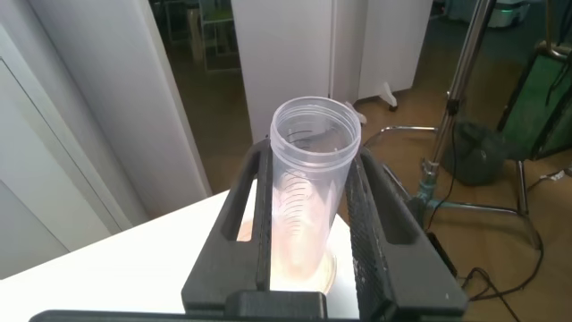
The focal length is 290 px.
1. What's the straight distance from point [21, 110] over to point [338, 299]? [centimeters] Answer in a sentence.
The distance from point [21, 110] to point [338, 299] is 70.1 cm.
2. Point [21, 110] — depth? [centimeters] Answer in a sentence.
From where the picture was taken, point [21, 110] is about 57.6 cm away.
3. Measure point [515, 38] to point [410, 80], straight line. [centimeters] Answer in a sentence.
Point [410, 80] lies at a distance from point [515, 38] of about 149.9 cm.
